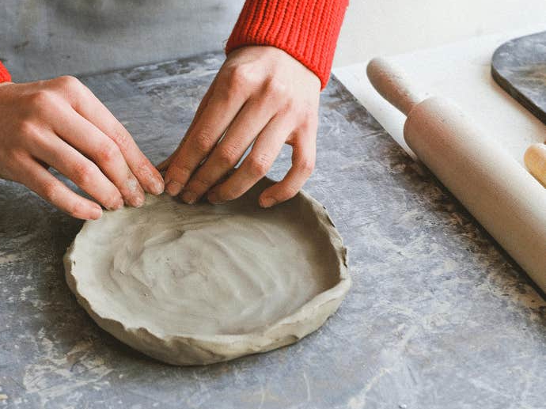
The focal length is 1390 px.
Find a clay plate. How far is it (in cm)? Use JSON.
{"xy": [210, 274], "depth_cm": 109.3}
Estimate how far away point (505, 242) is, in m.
1.14
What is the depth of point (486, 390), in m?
1.01
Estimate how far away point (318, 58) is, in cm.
118.7
